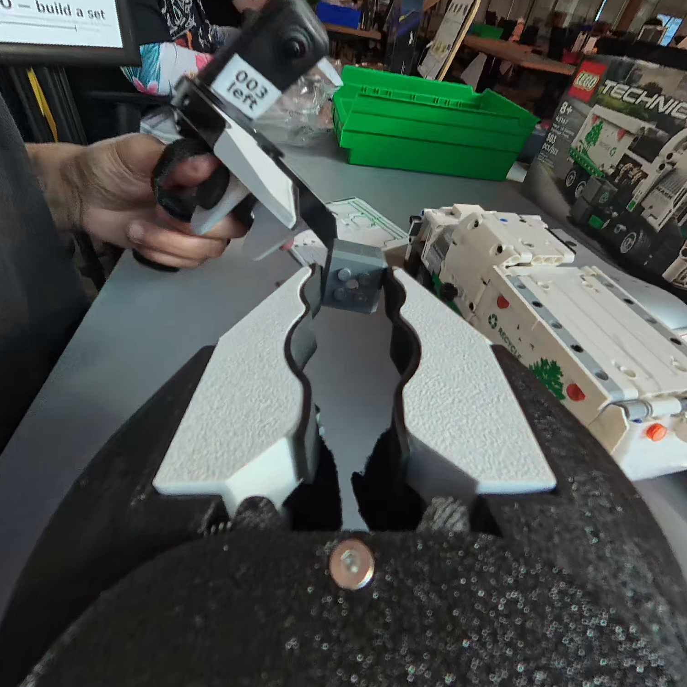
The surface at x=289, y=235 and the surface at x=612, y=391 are 18cm apart.
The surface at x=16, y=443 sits 20cm from the camera.
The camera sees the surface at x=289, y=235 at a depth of 22cm.
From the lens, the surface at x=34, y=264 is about 24cm away.
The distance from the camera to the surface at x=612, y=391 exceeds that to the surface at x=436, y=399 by 7cm.
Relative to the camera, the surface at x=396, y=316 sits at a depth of 11cm.
